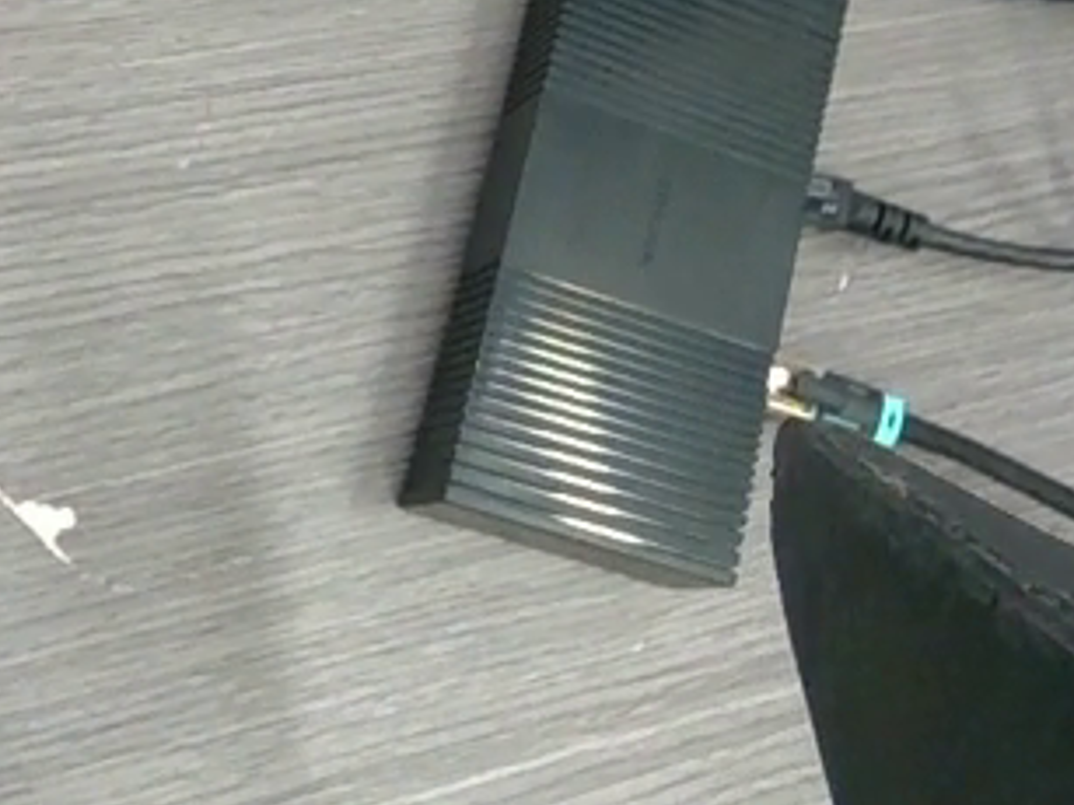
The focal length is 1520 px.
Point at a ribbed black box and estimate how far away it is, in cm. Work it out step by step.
Location: (603, 369)
Edges: (484, 196), (789, 272)
Size in the image = sqrt((789 - 484)^2 + (272 - 196)^2) = 314 px
Real size ≈ 6.8 cm
Distance = focal length * real size / size in the image = 1520 * 6.8 / 314 = 32.9 cm
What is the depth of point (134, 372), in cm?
30.9
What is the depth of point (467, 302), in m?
0.32
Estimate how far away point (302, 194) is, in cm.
32.4
